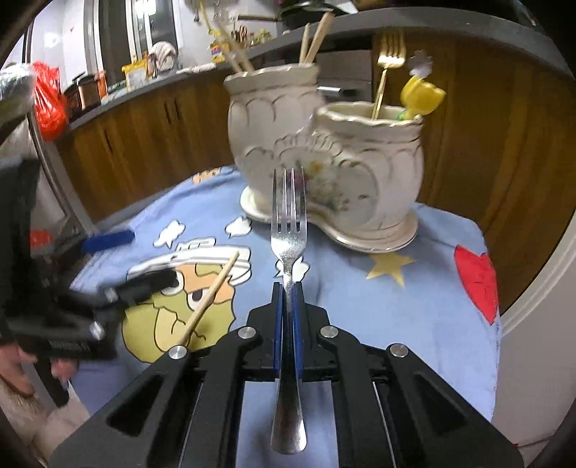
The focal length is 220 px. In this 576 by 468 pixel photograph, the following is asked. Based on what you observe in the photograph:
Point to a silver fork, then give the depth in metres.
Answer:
[289,223], 0.148 metres

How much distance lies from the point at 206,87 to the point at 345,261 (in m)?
1.308

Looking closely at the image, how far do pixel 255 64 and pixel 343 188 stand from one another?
967mm

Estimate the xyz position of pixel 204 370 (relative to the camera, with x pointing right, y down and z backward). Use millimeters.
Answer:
(-28, 46, -62)

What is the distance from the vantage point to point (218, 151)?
1.299 metres

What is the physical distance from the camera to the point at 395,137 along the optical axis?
115 millimetres

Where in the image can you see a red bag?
(49, 104)

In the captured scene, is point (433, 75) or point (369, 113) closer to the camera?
point (369, 113)

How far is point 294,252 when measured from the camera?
0.459 ft

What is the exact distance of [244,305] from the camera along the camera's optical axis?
164 mm

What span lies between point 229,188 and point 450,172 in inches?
14.20

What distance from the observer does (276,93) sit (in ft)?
0.447

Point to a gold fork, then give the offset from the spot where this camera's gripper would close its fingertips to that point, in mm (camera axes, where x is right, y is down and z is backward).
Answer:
(387, 61), offset (94, -200, -14)

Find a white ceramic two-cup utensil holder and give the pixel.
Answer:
[324, 162]

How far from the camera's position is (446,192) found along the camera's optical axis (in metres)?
0.315

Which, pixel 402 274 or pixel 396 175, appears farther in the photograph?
pixel 402 274

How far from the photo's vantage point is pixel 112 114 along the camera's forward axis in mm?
811

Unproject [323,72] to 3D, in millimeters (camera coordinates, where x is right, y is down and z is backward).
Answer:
(99, -422, -454)

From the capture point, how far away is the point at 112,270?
201mm

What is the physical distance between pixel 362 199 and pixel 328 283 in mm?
71

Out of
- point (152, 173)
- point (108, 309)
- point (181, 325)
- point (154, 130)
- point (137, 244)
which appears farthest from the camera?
point (152, 173)
